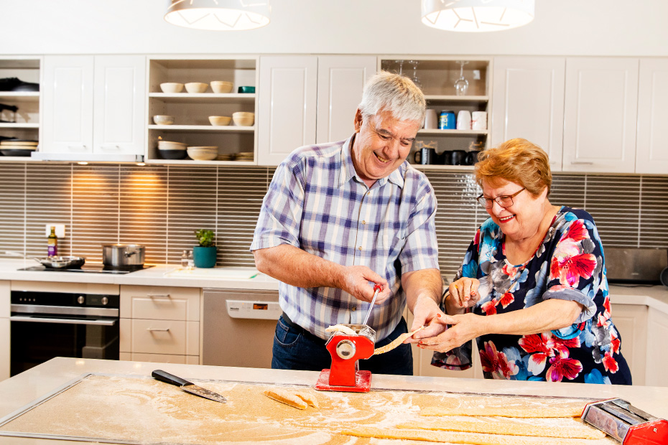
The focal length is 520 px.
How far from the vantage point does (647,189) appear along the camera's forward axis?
3.56 m

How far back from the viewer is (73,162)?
12.3ft

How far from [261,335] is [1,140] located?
2448 millimetres

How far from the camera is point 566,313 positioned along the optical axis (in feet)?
4.80

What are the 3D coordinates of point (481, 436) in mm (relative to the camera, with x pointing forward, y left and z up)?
(1073, -307, -446)

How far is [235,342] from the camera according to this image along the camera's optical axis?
3115 mm

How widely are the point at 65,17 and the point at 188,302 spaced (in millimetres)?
2125

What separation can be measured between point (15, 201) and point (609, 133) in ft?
13.7

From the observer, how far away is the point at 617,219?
358 centimetres

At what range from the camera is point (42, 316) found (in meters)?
3.18

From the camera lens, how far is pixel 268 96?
3340 millimetres

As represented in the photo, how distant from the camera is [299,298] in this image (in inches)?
68.8

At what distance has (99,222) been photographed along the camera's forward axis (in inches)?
151

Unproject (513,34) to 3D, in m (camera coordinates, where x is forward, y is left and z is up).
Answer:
(3.26, -1.13, 1.19)

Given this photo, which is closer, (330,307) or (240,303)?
(330,307)

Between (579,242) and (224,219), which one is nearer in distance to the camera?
(579,242)

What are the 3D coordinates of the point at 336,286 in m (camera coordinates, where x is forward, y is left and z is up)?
(1.54, -0.01, -0.19)

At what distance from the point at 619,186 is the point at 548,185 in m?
2.30

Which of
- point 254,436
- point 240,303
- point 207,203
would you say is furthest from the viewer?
point 207,203

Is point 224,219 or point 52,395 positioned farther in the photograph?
point 224,219

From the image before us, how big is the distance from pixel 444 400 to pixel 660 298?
7.62 ft

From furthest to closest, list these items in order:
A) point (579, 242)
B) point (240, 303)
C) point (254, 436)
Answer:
point (240, 303)
point (579, 242)
point (254, 436)

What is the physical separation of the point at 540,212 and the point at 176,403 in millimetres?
1199
